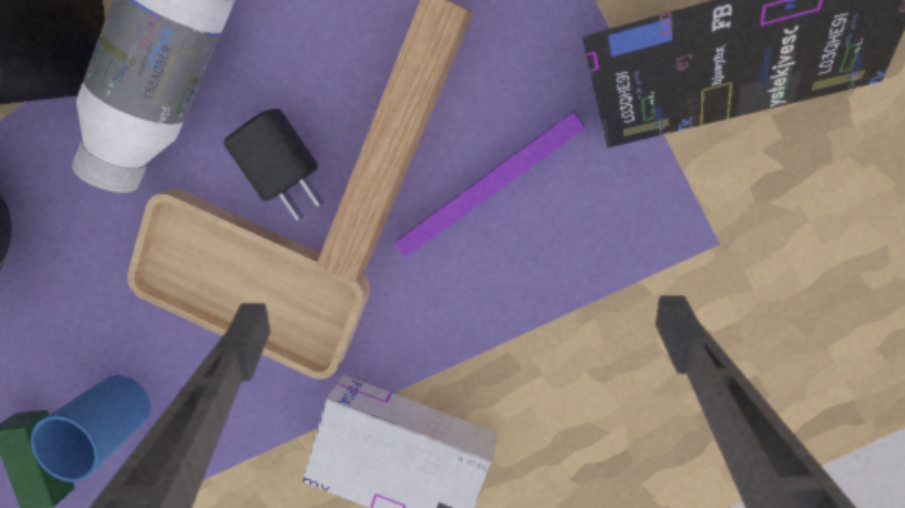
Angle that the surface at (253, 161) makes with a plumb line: 88°
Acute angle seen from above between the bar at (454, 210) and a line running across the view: 38°
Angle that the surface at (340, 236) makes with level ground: 0°
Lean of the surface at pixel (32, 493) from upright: 90°
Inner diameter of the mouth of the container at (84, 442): 33 millimetres
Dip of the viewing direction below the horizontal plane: 70°
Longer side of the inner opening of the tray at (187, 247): 111 millimetres
